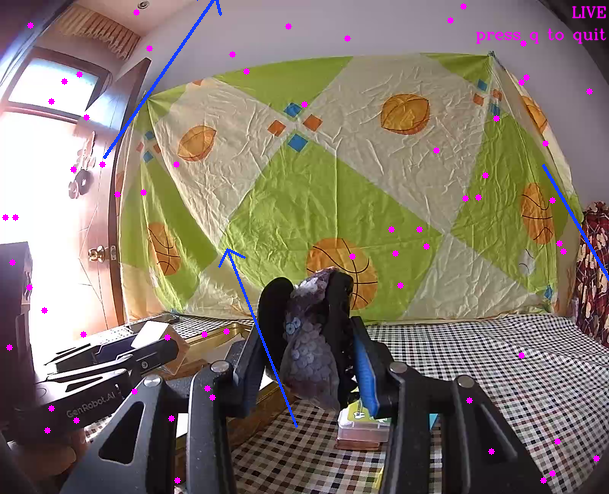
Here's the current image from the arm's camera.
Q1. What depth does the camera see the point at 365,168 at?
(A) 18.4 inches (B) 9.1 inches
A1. A

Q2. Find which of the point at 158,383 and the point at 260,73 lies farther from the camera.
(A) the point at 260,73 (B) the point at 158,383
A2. A

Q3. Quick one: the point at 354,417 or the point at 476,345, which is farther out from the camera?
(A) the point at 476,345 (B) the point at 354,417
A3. A

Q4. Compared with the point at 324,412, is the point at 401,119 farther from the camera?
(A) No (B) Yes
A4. B

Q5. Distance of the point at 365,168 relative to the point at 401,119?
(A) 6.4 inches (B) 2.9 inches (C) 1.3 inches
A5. A

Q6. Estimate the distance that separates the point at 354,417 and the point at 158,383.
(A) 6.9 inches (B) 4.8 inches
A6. A

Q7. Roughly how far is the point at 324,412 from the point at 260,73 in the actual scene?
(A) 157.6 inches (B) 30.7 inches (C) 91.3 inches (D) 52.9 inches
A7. B

